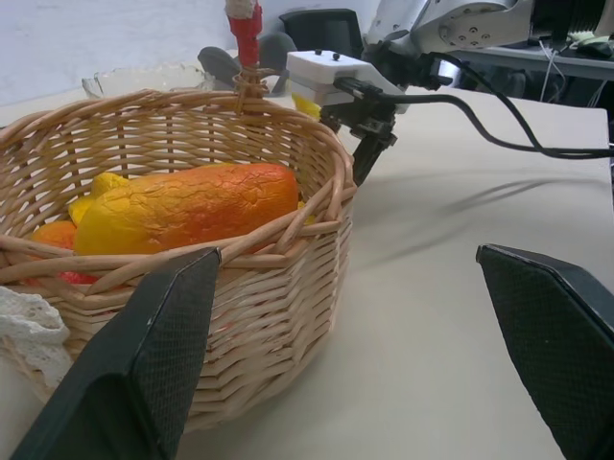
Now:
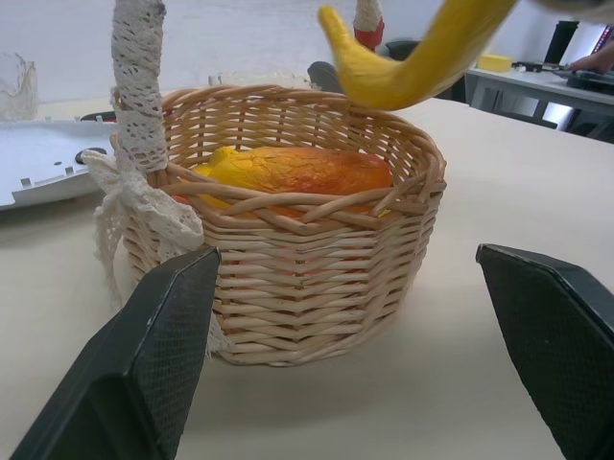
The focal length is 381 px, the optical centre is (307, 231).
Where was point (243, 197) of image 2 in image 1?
[112, 267]
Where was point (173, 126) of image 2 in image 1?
[29, 161]
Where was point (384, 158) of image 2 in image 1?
[289, 159]
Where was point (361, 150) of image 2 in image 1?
[264, 150]
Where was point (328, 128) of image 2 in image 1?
[224, 131]
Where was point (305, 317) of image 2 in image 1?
[226, 375]
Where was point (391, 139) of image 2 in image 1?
[294, 135]
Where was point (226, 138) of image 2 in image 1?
[107, 160]
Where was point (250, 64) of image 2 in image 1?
[134, 56]
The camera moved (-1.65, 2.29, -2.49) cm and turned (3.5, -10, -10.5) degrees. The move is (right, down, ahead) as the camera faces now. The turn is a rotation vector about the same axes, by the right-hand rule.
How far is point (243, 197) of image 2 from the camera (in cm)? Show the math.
Same point in image 1: (112, 267)
Lens distortion: small
Corrected for the turn = (112, 267) rotated by (-3.5, 10, 10.5) degrees = (184, 259)
Shift in y = 259 - 197 = 62 px
Pixels from centre = 259 - 231 = 28 px
Depth = (focal length * move down - pixels from centre * move ahead) / shift = (381 * 2.29 - 28 * (-2.49)) / 62 = (872.49 - (-69.72)) / 62 = 942.21 / 62 = 15.2 cm
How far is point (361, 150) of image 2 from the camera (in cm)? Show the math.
Same point in image 1: (264, 150)
Lens distortion: small
Corrected for the turn = (264, 150) rotated by (-3.5, 10, 10.5) degrees = (344, 174)
Shift in y = 174 - 150 = 24 px
Pixels from centre = 174 - 231 = -57 px
Depth = (focal length * move down - pixels from centre * move ahead) / shift = (381 * 2.29 - (-57) * (-2.49)) / 24 = (872.49 - 141.93) / 24 = 730.56 / 24 = 30.4 cm
